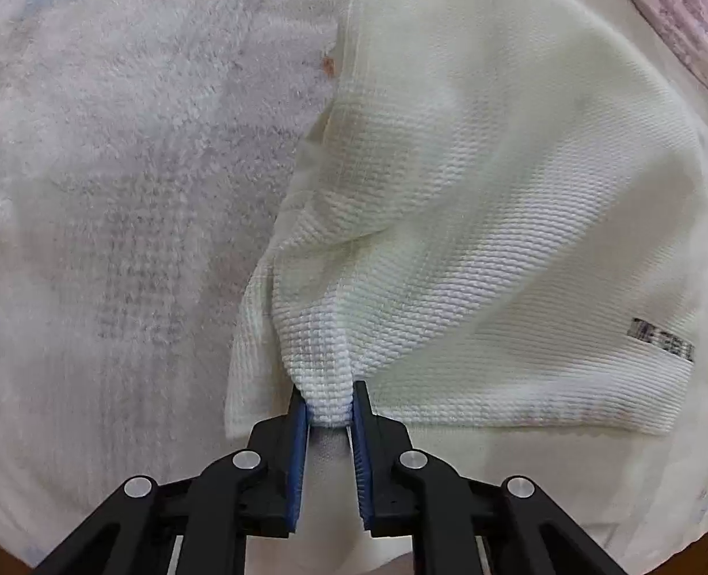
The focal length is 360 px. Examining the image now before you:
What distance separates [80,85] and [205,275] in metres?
0.18

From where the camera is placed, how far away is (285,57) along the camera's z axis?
0.573ft

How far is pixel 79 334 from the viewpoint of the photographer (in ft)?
0.54

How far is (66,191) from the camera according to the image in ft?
0.53

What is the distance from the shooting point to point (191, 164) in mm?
169

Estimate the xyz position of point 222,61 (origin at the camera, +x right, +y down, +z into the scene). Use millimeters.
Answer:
(-77, -140, 172)

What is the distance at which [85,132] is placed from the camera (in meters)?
0.16

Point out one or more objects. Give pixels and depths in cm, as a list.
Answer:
- bed (68,191): 16.1 cm

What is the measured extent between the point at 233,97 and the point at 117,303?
13.6 centimetres

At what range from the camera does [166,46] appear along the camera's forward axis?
0.17 metres

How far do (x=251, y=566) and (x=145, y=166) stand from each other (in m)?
0.25

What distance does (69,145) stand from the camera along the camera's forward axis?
0.16 metres

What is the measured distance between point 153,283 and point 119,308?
1.10 inches

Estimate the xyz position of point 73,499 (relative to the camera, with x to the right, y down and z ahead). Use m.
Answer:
(-0.203, 0.154, 0.160)

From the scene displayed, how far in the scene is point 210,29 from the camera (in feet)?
0.56
